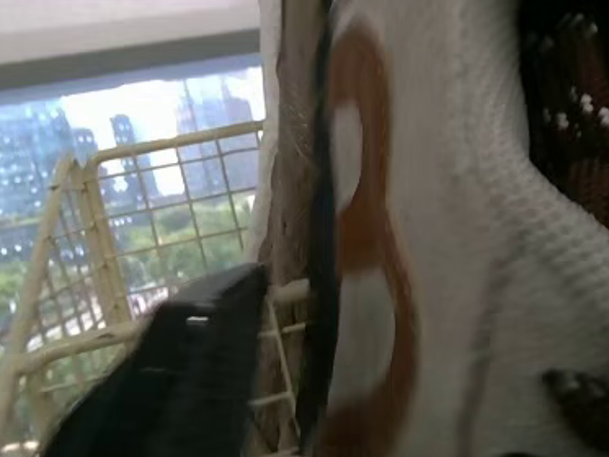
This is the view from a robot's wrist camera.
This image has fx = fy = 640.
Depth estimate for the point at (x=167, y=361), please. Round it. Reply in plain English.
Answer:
The range from the camera to the point at (x=167, y=361) is 8 cm.
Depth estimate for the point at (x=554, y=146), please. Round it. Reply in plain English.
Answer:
The range from the camera to the point at (x=554, y=146) is 6 cm.
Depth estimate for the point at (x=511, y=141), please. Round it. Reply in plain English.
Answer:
The range from the camera to the point at (x=511, y=141) is 6 cm.
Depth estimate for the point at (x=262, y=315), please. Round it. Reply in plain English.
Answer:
The range from the camera to the point at (x=262, y=315) is 9 cm.
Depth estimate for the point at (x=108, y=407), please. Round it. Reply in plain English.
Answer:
The range from the camera to the point at (x=108, y=407) is 7 cm.
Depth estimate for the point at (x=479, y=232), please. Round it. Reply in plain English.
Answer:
The range from the camera to the point at (x=479, y=232) is 6 cm.
